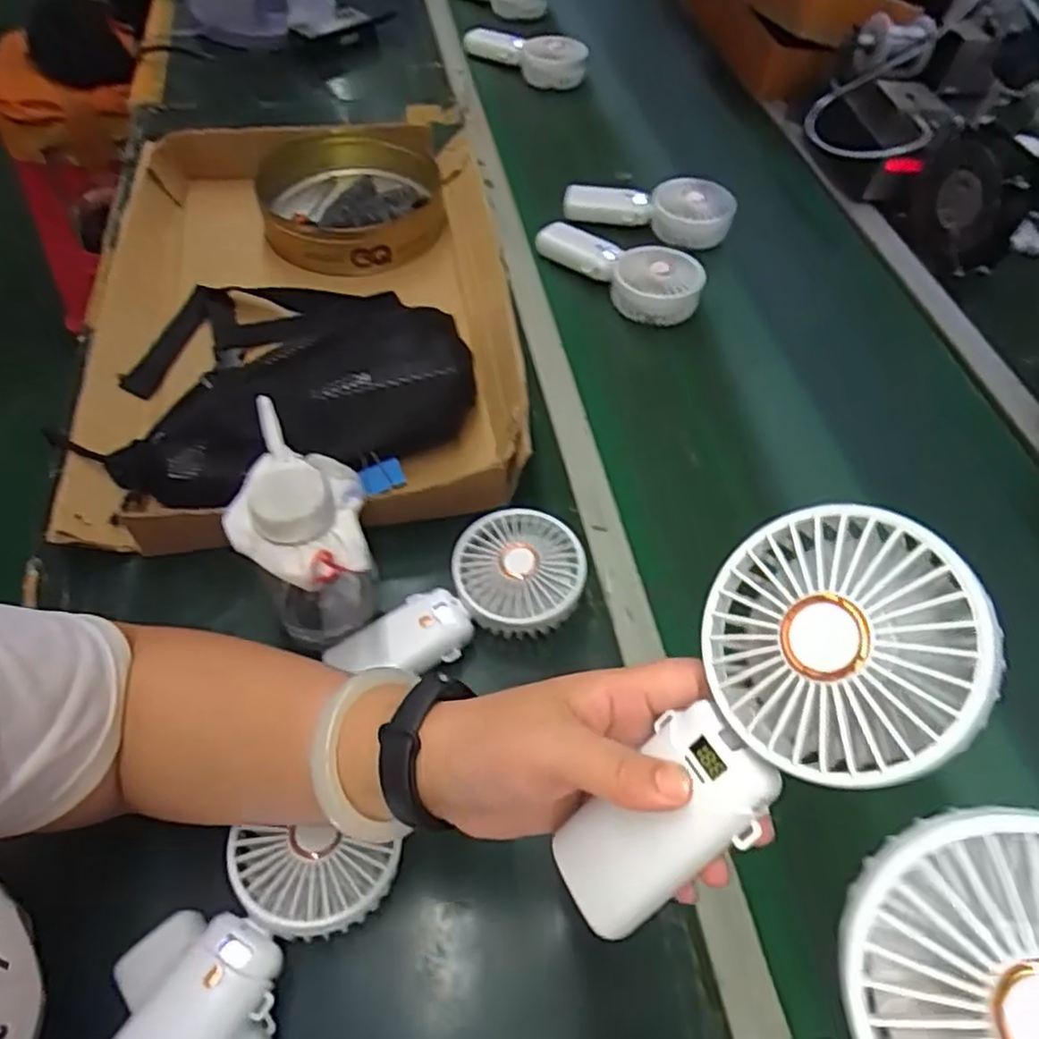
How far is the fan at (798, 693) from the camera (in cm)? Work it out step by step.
Opposite edges: (551, 851), (996, 610)
True size ≈ 17.9 cm
Size in pixels = √((996 - 551)² + (851 - 610)²) = 506 px
Focal length ≈ 700 px
Distance = focal length × true size / size in pixels = 700 × 17.9 / 506 = 24.8 cm
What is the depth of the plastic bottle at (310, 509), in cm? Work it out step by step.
Opposite edges: (257, 405), (379, 601)
True size ≈ 14.7 cm
Size in pixels = √((379 - 257)² + (601 - 405)²) = 231 px
Distance = focal length × true size / size in pixels = 700 × 14.7 / 231 = 44.5 cm
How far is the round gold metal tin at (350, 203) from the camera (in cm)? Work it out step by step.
Opposite edges: (257, 200), (443, 201)
True size ≈ 19.8 cm
Size in pixels = √((443 - 257)² + (201 - 200)²) = 186 px
Distance = focal length × true size / size in pixels = 700 × 19.8 / 186 = 74.5 cm
